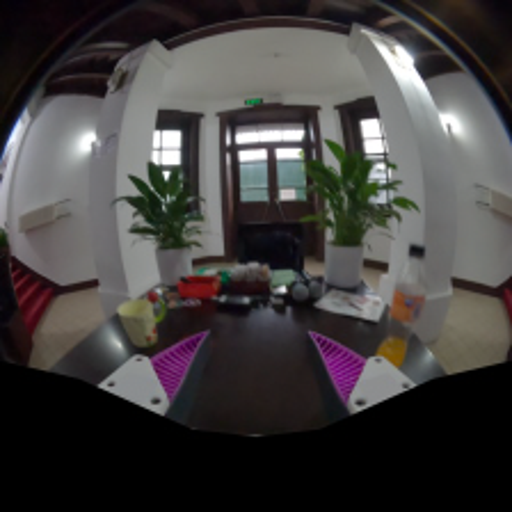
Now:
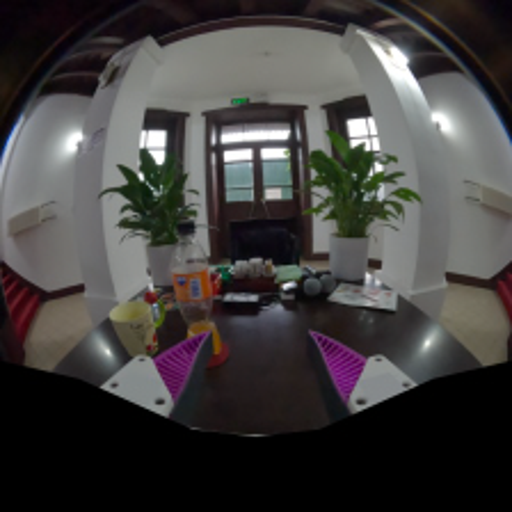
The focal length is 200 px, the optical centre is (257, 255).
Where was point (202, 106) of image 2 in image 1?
[216, 106]
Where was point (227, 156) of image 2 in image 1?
[242, 156]
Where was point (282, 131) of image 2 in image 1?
[296, 131]
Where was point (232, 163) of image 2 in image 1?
[246, 163]
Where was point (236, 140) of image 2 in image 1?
[251, 140]
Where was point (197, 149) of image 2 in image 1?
[212, 150]
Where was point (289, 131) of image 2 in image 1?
[303, 131]
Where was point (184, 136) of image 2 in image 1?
[200, 136]
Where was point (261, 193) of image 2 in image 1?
[275, 193]
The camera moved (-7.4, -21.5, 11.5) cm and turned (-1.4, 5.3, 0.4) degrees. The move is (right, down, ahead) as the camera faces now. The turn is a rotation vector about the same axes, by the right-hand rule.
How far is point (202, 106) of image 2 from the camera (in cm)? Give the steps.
In image 1: (216, 106)
Lens distortion: too large to triangulate
Estimated depth ≈ 321.8 cm
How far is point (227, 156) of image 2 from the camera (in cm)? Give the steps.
In image 1: (242, 156)
Lens distortion: too large to triangulate
Estimated depth ≈ 401.1 cm
